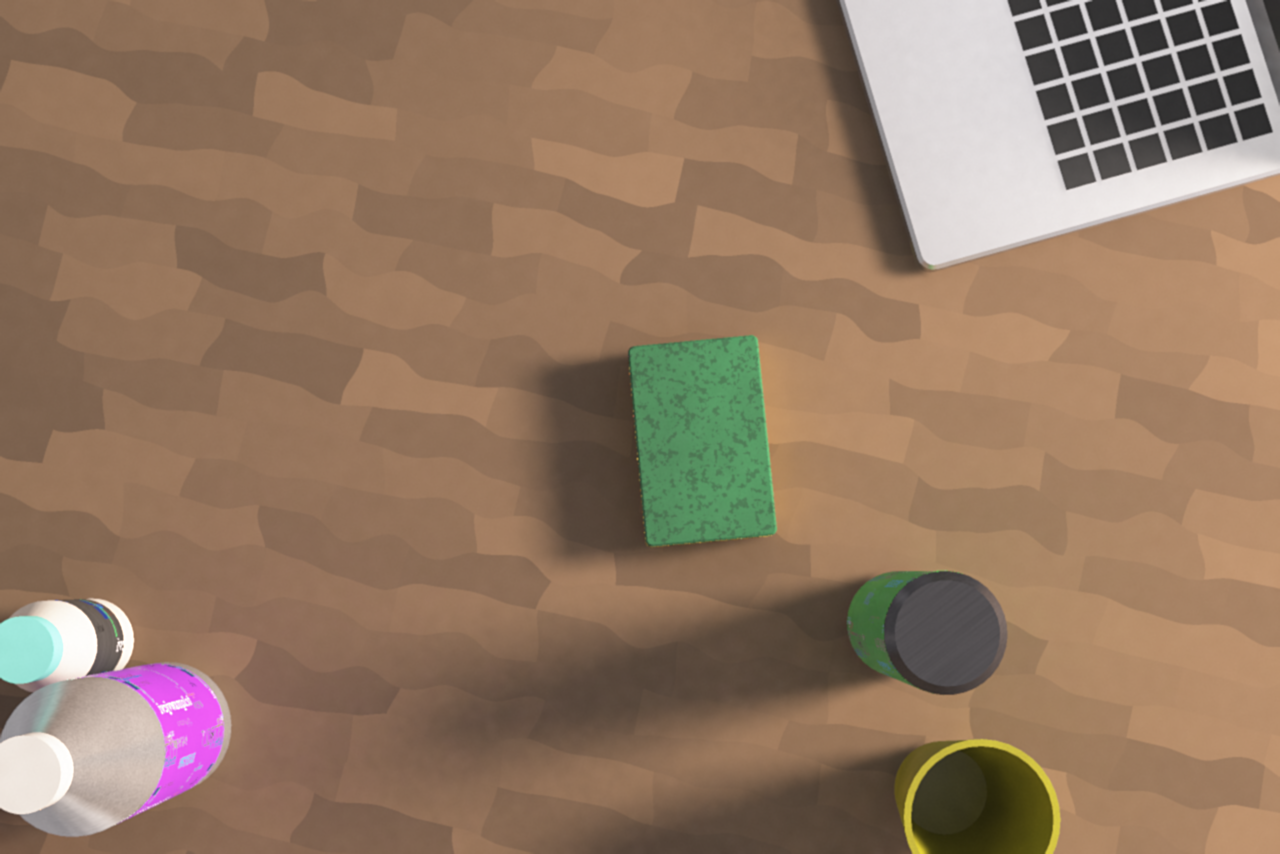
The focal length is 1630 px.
<question>I'm checking: the bottle near (x=63, y=642) further than 60 centimetres from the camera?</question>
<answer>yes</answer>
<question>I'd like the distance from the camera to the can near (x=929, y=629). (Unit: cm) Use a full sentence.</question>
<answer>The distance from the camera to the can near (x=929, y=629) is 69.6 centimetres.</answer>
<question>Give me the direct distance from the cup near (x=976, y=800) to the bottle near (x=63, y=642). (Unit: cm) Use a full sentence.</question>
<answer>Going straight from the cup near (x=976, y=800) to the bottle near (x=63, y=642) covers 44.7 centimetres.</answer>
<question>Find the depth of the sponge near (x=702, y=441). (Unit: cm) Use a full sentence.</question>
<answer>The sponge near (x=702, y=441) lies at roughly 81.0 centimetres from the camera.</answer>
<question>For this image, is the camera closer to pixel (x=124, y=742) or not, when compared with pixel (x=534, y=80)?</question>
<answer>yes</answer>
<question>Give me the depth of pixel (x=765, y=455). (Unit: cm) Use a full sentence.</question>
<answer>The distance between the camera and pixel (x=765, y=455) comes out to 80.9 centimetres.</answer>
<question>How far is the cup near (x=976, y=800) from me, looking through this camera in cm? Use a full sentence.</question>
<answer>Along the camera's viewing axis, the cup near (x=976, y=800) is 81.8 centimetres out.</answer>
<question>Distance of pixel (x=983, y=569) from the lens in cm? Use a full sentence.</question>
<answer>The estimated depth of pixel (x=983, y=569) from the camera is 83.2 centimetres.</answer>
